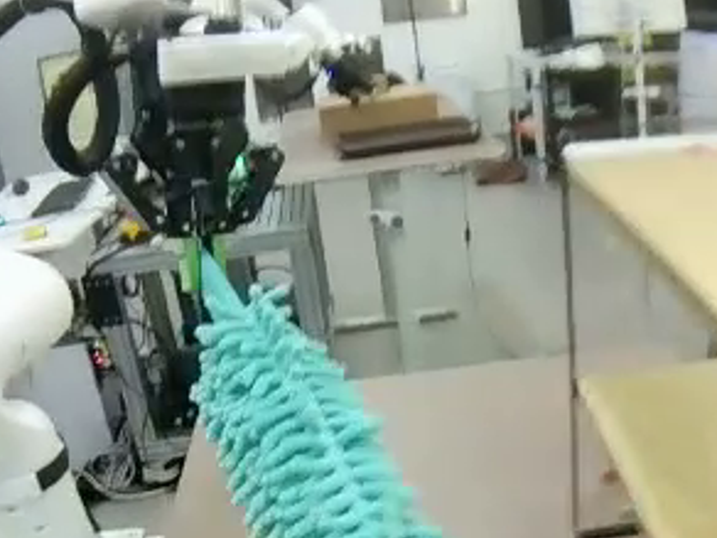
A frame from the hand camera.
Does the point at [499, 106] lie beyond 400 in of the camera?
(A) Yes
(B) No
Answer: (B) No
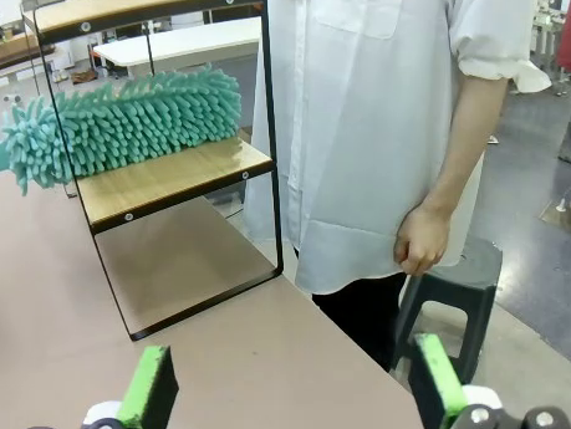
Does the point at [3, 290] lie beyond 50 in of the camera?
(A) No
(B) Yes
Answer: (A) No
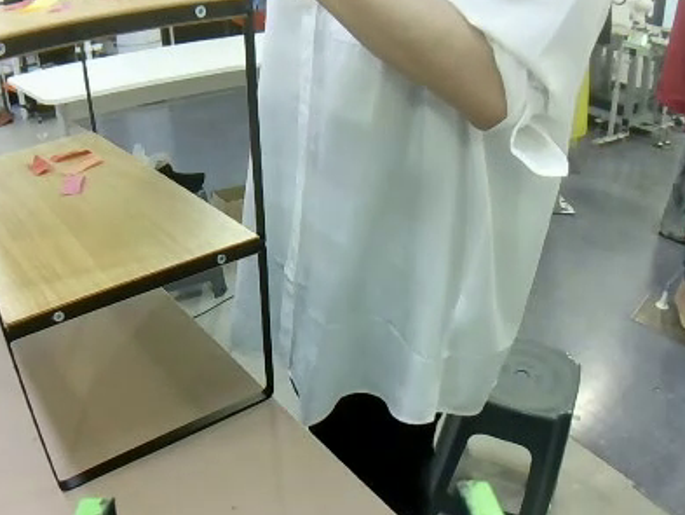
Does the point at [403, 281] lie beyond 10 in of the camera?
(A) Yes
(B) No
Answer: (A) Yes
